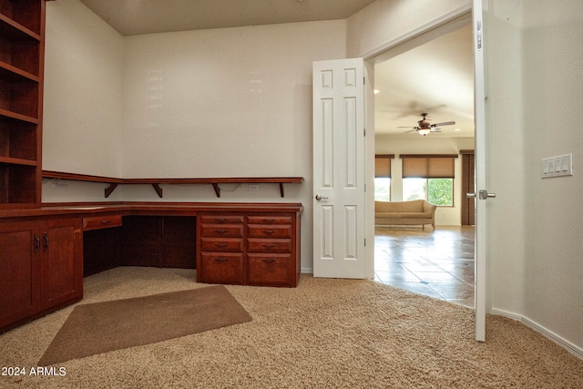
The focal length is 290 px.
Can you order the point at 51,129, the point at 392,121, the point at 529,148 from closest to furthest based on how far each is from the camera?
the point at 529,148
the point at 51,129
the point at 392,121

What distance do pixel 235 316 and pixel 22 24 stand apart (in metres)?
2.80

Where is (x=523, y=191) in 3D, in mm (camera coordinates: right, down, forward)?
(1594, -19, 1986)

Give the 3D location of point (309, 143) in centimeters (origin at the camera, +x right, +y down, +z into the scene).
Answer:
(21, -59, 336)

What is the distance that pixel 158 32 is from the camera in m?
3.59

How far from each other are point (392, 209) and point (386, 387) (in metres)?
7.66

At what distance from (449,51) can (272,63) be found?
2.53 metres

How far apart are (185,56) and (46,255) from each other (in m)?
2.66

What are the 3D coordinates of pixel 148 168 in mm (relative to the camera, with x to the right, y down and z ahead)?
(-1787, -329, 3598)

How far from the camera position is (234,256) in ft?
9.21

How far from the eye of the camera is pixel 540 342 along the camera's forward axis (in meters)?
1.70

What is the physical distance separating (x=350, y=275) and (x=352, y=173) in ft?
3.49

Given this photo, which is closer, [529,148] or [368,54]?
[529,148]

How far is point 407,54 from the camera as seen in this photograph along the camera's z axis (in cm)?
412

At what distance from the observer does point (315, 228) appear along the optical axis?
10.1 feet

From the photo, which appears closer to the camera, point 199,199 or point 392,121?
point 199,199

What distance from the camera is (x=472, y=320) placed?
6.57 ft

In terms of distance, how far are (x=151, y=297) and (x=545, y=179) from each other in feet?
9.93

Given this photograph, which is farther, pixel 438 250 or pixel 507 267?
pixel 438 250

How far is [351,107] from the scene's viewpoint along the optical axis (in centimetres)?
302

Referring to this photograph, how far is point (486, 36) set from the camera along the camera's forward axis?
2148 millimetres

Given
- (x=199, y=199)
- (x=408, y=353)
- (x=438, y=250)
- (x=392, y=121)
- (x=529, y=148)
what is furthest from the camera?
(x=392, y=121)

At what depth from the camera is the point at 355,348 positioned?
5.33 feet
